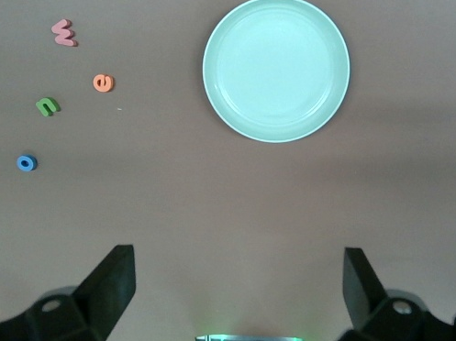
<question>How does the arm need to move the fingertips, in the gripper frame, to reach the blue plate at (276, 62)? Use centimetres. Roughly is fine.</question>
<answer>3 to the right, then 11 up, then 35 forward</answer>
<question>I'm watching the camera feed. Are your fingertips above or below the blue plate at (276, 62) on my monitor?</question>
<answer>below</answer>
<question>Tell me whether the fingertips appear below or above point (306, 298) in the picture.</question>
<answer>above</answer>
